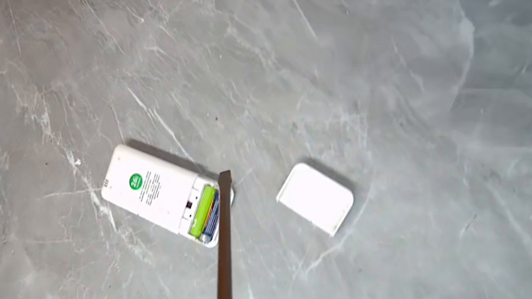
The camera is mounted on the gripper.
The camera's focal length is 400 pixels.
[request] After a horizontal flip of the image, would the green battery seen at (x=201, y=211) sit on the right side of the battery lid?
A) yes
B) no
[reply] A) yes
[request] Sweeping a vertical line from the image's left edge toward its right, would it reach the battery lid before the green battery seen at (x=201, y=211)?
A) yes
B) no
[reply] B) no
